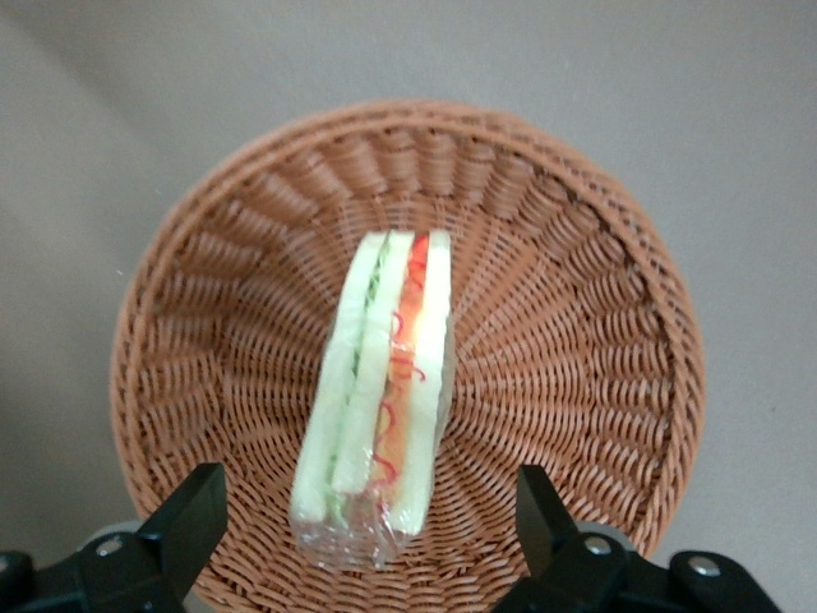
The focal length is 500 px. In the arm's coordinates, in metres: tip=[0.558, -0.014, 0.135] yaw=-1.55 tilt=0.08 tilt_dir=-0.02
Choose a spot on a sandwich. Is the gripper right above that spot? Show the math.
Sandwich: pixel (379, 390)
Going straight down, the gripper lands at: (378, 454)
Error right in the picture ≈ 0.000 m
Error up in the picture ≈ 0.019 m
Picture right, in the arm's axes = (cos(yaw), sin(yaw)) = (cos(-1.55), sin(-1.55)) = (0.021, -1.000)
Picture up, in the arm's axes = (-sin(yaw), cos(yaw)) = (1.000, 0.021)
Move = error right × picture right + error up × picture up = 0.000 × (0.021, -1.000) + 0.019 × (1.000, 0.021) = (0.019, 0.000) m
Goal = tip + move = (0.558, -0.014) + (0.019, 0.000) = (0.577, -0.014) m
Distance to move = √(0.019² + 0.000²) = 0.019 m
Lined up (within 0.02 m)? 0.019 < 0.02, so yes
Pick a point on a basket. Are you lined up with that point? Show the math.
Basket: pixel (581, 321)
Going straight down, the gripper lands at: (378, 454)
Error right in the picture ≈ 0.111 m
Error up in the picture ≈ 0.036 m
Picture right, in the arm's axes = (cos(yaw), sin(yaw)) = (cos(-1.55), sin(-1.55)) = (0.021, -1.000)
Picture up, in the arm's axes = (-sin(yaw), cos(yaw)) = (1.000, 0.021)
Move = error right × picture right + error up × picture up = 0.111 × (0.021, -1.000) + 0.036 × (1.000, 0.021) = (0.038, -0.110) m
Goal = tip + move = (0.558, -0.014) + (0.038, -0.110) = (0.596, -0.124) m
Distance to move = √(0.038² + (-0.110)²) = 0.116 m
Lined up (within 0.02 m)? 0.116 ≥ 0.02, so no
